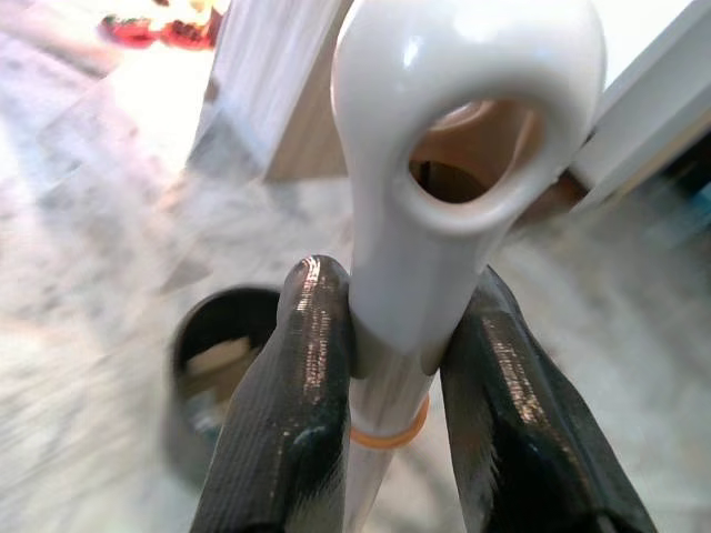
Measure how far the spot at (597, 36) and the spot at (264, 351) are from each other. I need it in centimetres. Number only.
6.6

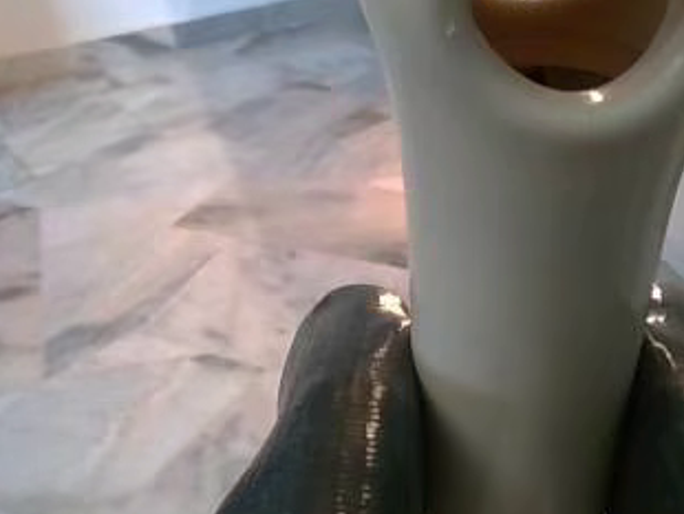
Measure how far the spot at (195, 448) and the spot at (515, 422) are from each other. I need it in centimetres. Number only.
118.2

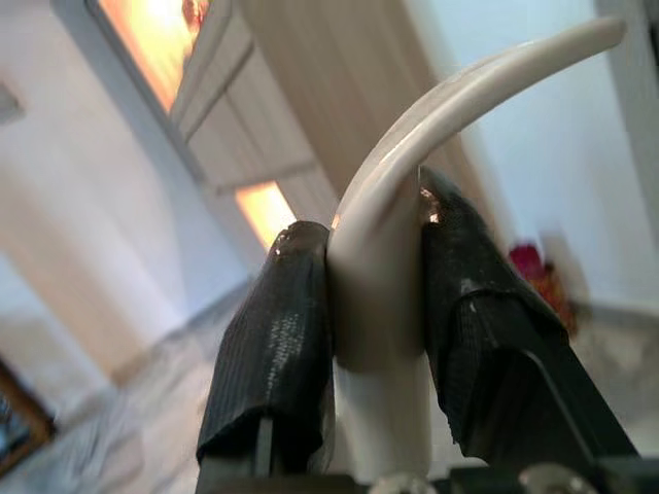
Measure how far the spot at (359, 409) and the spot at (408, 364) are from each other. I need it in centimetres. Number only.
1.6

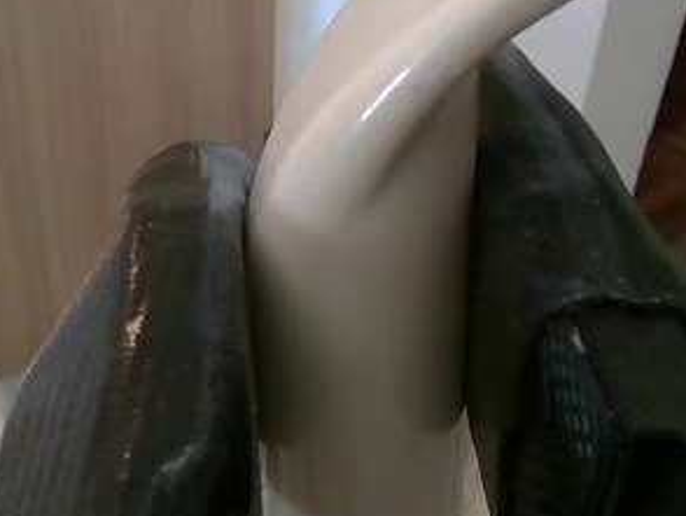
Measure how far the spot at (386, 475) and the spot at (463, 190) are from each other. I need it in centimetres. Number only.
2.9

